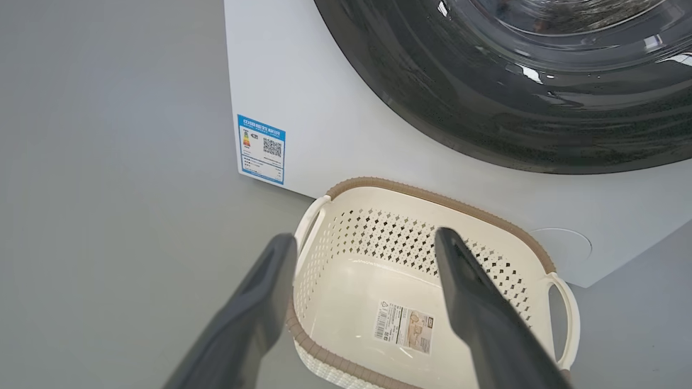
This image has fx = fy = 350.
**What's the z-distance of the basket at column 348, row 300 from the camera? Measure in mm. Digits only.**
455

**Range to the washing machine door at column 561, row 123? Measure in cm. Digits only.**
29.4

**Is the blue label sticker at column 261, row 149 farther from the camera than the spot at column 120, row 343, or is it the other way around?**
blue label sticker at column 261, row 149

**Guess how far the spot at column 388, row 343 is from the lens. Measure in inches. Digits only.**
16.7

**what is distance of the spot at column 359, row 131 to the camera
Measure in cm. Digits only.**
40.6

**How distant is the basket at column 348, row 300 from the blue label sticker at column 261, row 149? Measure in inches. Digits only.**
9.2

